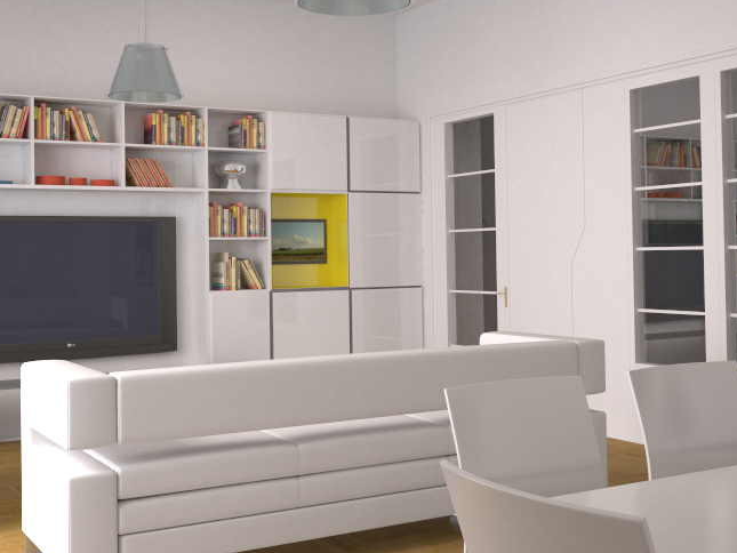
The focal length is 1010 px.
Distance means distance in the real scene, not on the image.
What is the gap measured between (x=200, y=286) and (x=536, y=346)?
156 inches

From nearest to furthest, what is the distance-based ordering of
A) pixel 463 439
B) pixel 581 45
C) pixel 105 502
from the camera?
1. pixel 463 439
2. pixel 105 502
3. pixel 581 45

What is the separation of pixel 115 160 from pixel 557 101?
3.39m

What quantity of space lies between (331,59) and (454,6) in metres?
1.21

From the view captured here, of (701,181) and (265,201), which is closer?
(701,181)

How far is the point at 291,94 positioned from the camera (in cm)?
877

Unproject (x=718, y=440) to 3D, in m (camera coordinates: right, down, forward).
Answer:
(1.08, 0.51, 3.16)

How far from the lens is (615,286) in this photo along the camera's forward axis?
6961mm

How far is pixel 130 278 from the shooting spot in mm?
7895

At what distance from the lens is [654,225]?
670 centimetres

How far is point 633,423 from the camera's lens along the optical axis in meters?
6.86

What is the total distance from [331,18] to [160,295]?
294 centimetres

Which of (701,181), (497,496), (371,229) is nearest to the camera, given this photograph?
(497,496)

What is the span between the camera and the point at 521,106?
7771 mm

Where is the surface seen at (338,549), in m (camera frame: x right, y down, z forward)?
(-0.13, 1.19, 4.49)

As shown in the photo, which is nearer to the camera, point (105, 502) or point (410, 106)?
point (105, 502)

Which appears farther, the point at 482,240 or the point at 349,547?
the point at 482,240

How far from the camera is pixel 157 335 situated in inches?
315

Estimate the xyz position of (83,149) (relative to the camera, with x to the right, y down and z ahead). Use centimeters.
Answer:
(-220, -98, 778)

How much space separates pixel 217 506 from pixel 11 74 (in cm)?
482

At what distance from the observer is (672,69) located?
6.46m

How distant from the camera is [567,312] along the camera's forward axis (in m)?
7.39

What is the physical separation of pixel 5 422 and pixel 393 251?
11.3 ft
